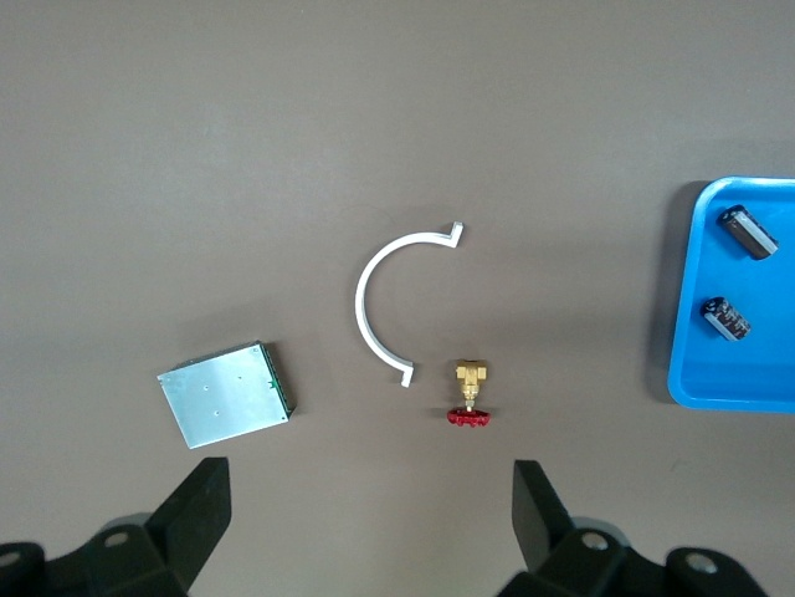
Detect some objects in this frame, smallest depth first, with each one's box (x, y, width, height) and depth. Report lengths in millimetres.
- black battery: [718, 205, 61, 55]; 518 mm
- white curved plastic part: [355, 221, 108, 166]; 531 mm
- black battery: [701, 297, 51, 44]; 537 mm
- silver metal box: [158, 342, 133, 107]; 561 mm
- brass valve: [456, 361, 31, 51]; 562 mm
- blue tray: [668, 177, 127, 236]; 576 mm

